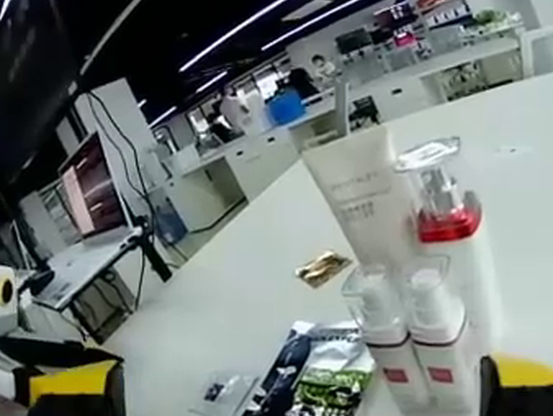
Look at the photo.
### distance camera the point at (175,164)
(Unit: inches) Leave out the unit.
154.0

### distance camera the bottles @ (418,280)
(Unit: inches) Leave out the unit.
6.3

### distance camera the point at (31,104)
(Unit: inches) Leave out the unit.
23.2

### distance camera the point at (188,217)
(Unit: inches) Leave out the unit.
155.0

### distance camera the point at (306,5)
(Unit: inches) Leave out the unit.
190.2

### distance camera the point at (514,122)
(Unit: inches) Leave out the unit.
22.9

